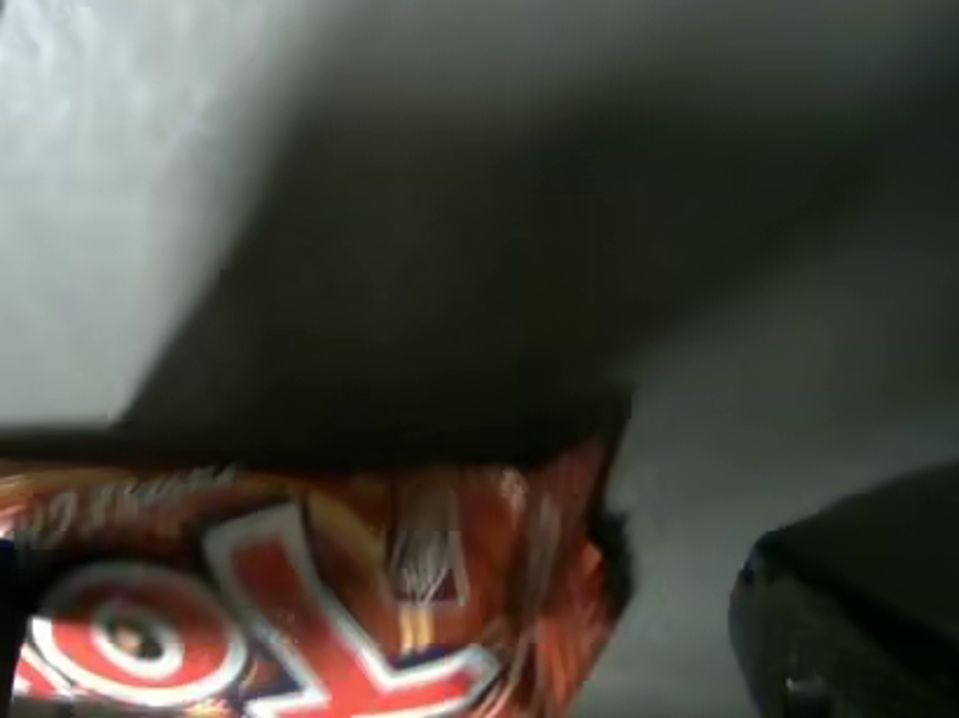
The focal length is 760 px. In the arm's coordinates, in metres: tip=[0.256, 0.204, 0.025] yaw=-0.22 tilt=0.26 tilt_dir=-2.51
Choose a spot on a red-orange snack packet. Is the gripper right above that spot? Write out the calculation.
Red-orange snack packet: at (209, 576)
Where the gripper would land: (367, 586)
Error right in the picture ≈ -0.017 m
Error up in the picture ≈ 0.008 m
Picture right, in the arm's axes = (cos(yaw), sin(yaw)) = (cos(-0.22), sin(-0.22)) = (0.976, -0.218)
Picture up, in the arm's axes = (-sin(yaw), cos(yaw)) = (0.218, 0.976)
Move = error right · picture right + error up · picture up = -0.017 · (0.976, -0.218) + 0.008 · (0.218, 0.976) = (-0.015, 0.012) m
Goal = tip + move = (0.256, 0.204) + (-0.015, 0.012) = (0.241, 0.216) m
Length of the move = √((-0.015)² + 0.012²) = 0.019 m
Lined up (within 0.02 m)? 0.019 < 0.02, so yes
